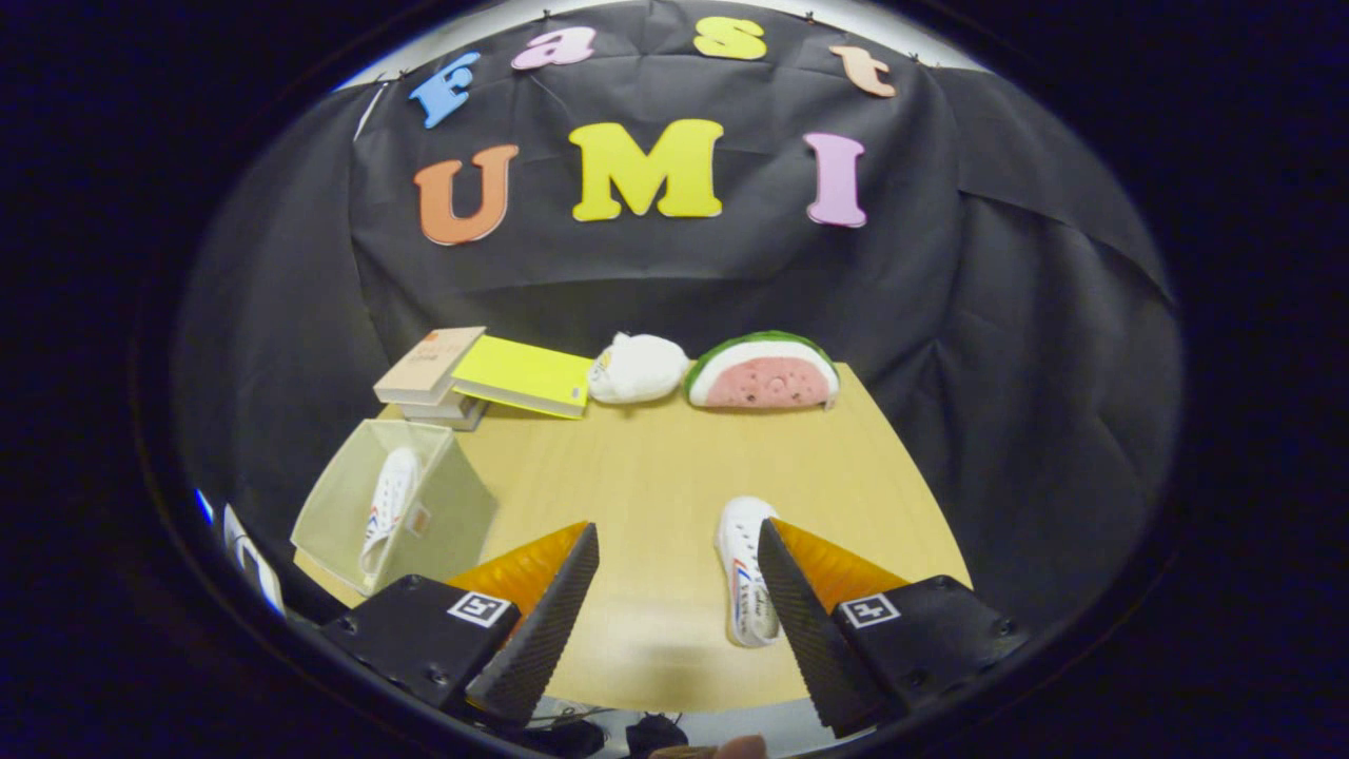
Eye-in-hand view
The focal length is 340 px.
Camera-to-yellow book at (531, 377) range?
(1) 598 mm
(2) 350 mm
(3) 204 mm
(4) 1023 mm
1
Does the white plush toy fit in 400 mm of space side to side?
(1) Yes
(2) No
1
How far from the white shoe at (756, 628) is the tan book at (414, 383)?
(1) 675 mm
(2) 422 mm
1
